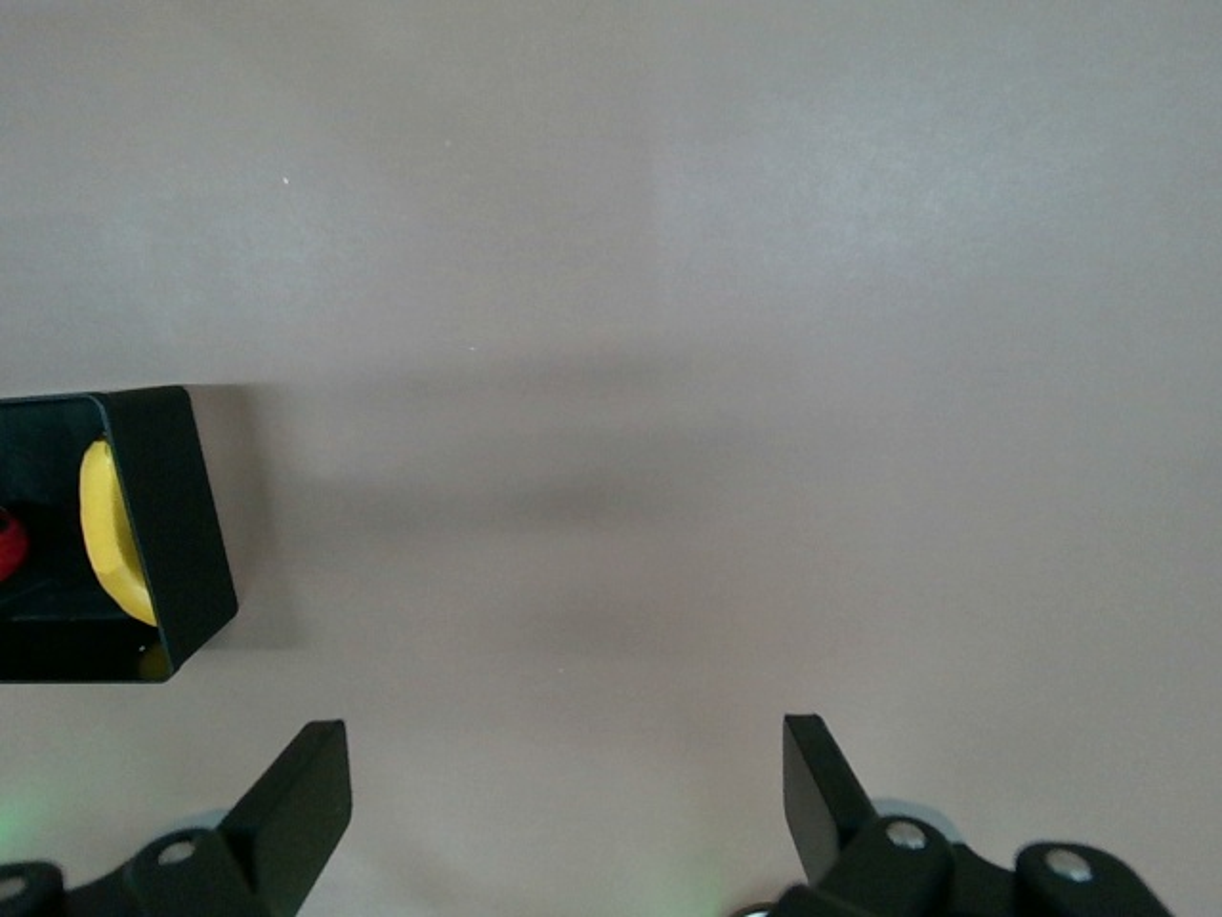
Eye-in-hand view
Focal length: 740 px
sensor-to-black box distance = 718 mm.
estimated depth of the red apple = 682 mm.
